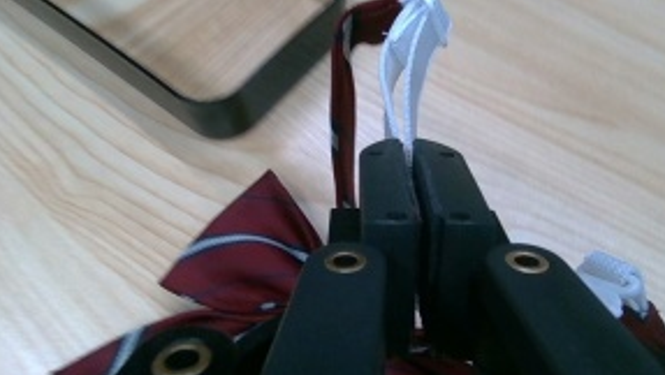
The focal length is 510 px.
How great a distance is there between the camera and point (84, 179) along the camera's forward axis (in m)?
0.224

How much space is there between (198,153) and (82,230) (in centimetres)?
5.5

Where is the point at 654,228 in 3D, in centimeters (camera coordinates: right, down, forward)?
(13.1, 1.7, 19.6)

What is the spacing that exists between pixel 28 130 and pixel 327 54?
14.1 centimetres

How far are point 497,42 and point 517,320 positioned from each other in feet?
0.688

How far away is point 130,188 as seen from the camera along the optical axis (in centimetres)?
22.0

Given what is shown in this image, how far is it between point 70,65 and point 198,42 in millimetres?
65

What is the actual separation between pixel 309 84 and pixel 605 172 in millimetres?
138

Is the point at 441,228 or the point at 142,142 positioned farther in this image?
the point at 142,142

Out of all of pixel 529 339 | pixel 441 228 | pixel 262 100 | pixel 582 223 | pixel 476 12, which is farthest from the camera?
pixel 476 12

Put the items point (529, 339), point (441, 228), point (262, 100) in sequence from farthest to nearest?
point (262, 100) > point (441, 228) > point (529, 339)

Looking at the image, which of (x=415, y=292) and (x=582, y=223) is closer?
(x=415, y=292)

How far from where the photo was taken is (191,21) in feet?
0.817

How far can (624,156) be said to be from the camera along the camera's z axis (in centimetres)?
21.1

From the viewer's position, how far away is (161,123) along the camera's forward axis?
23.4cm

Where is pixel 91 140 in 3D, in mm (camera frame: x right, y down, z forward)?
(-108, -22, 232)

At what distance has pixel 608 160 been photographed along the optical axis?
0.210m

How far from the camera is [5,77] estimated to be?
0.252 m

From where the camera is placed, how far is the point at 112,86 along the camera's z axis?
24.5cm

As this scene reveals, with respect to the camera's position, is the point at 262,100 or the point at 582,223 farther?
the point at 262,100

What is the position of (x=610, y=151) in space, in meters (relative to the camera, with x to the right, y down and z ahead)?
(0.122, -0.016, 0.212)

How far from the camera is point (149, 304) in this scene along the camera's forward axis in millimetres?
198

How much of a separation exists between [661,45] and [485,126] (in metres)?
0.105
